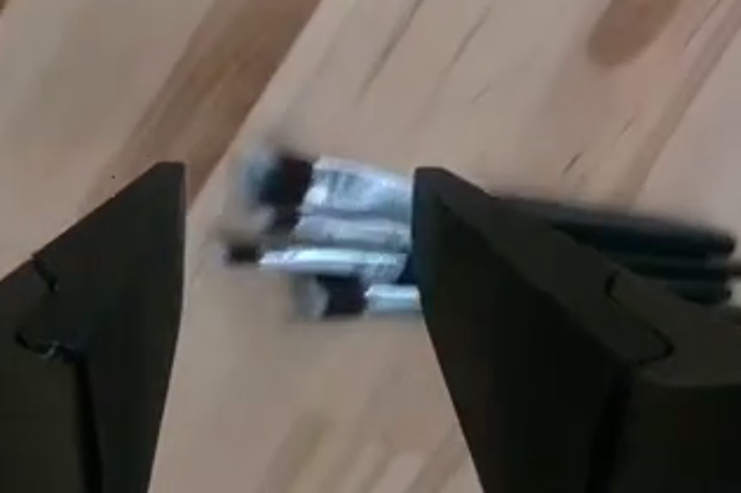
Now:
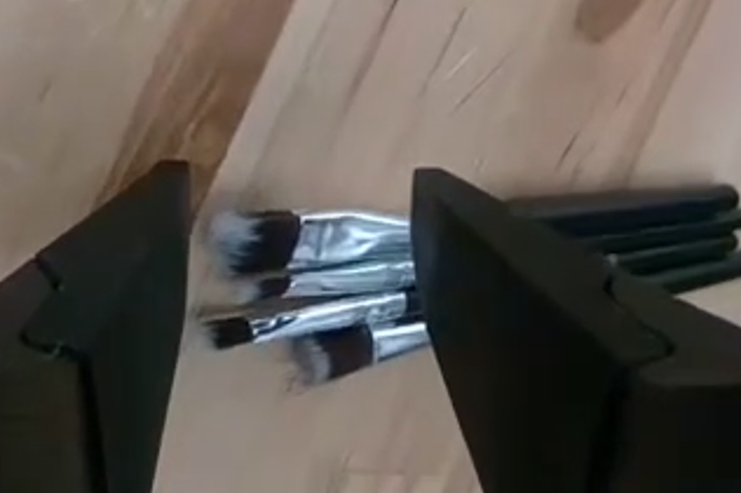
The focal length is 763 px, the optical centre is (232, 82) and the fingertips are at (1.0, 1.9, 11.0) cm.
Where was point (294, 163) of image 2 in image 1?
[320, 114]
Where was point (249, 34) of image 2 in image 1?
out of view
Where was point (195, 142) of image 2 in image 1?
[235, 81]
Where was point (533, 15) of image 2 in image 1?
[551, 28]
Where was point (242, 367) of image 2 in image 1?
[250, 292]
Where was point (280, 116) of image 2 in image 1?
[313, 72]
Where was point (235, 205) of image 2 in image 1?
[264, 140]
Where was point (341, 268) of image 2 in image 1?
[346, 220]
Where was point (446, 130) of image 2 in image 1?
[463, 114]
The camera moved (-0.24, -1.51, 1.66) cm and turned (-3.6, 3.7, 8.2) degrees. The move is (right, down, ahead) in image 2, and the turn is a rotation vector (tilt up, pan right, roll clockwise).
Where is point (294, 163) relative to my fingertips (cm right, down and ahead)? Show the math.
In image 1: (320, 114)
Lens distortion: small
Corrected for the turn = (320, 114) rotated by (3.6, -3.7, -8.2) degrees = (271, 57)
Shift in y = 57 − 163 = -106 px
Pixels from centre = 57 − 82 = -25 px
Depth = (focal length × move down − pixels from centre × move ahead) / shift = (763 × (-1.51) − (-25) × 1.66) / (-106) = (-1152.13 − (-41.5)) / (-106) = -1110.63 / (-106) = 10.5 cm
Right of the camera = (x − centre x) × depth / focal length = (294 − 232) × 10.5 / 763 = 0.9 cm
Down from the camera = (y − centre y) × depth / focal length = (163 − 82) × 10.5 / 763 = 1.1 cm
From the fingertips = (right, down, depth) − fingertips = (0.9, 1.1, 10.5) − (1.0, 1.9, 11.0) = (-0.1, -0.8, -0.5) cm
Is that point where the fingertips would close? yes
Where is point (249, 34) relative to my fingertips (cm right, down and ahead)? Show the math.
In image 1: out of view, so can't triangulate
Depth ≈ 9.7 cm
Right of the camera = (x − centre x) × depth / focal length = (249 − 232) × 9.7 / 763 = 0.2 cm
Down from the camera = (y − centre y) × depth / focal length = (34 − 82) × 9.7 / 763 = -0.6 cm
From the fingertips = (right, down, depth) − fingertips = (0.2, -0.6, 9.7) − (1.0, 1.9, 11.0) = (-0.8, -2.5, -1.3) cm
Is that point where the fingertips would close? no
